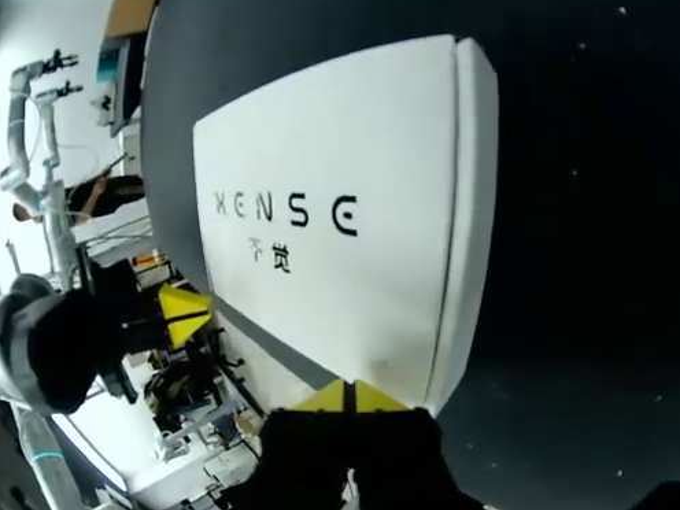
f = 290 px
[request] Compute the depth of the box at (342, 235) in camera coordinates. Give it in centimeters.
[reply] 10.0 centimeters
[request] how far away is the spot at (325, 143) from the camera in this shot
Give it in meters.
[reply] 0.093 meters
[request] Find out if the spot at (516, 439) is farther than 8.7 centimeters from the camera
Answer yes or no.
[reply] yes
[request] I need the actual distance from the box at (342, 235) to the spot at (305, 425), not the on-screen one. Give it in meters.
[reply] 0.063 meters
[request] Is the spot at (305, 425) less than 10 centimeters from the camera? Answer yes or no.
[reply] yes
